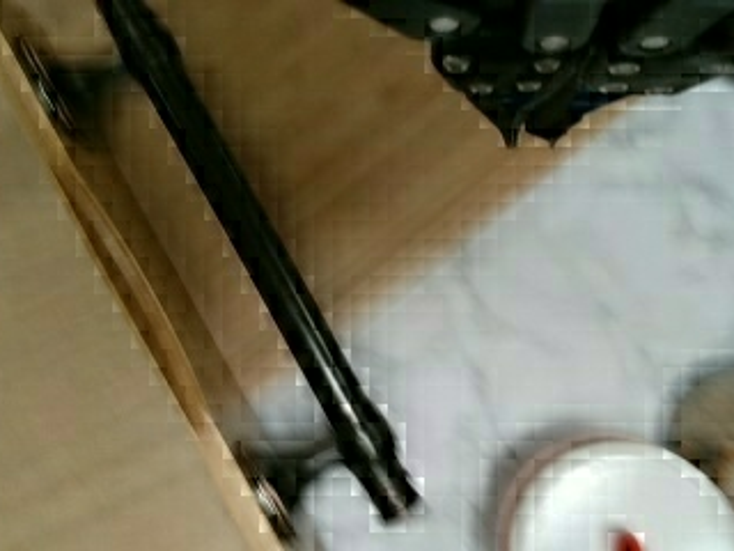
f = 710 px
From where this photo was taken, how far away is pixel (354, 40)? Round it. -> About 42 cm.
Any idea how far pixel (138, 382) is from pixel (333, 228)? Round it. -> Estimated: 14 cm.
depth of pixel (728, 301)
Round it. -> I'd estimate 43 cm.
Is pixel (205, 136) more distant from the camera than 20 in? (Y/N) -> N
